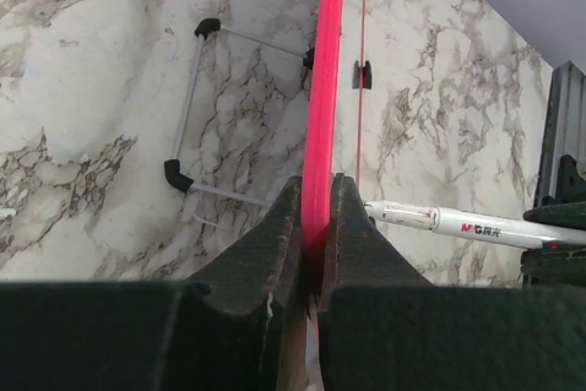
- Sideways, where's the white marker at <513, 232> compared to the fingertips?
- It comes to 6.9cm right.
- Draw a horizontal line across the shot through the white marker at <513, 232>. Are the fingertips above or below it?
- In the shot, the fingertips are above the white marker at <513, 232>.
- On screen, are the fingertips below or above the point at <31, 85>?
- In the picture, the fingertips are below the point at <31, 85>.
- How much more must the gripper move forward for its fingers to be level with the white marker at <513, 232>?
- Roughly 1.2cm.
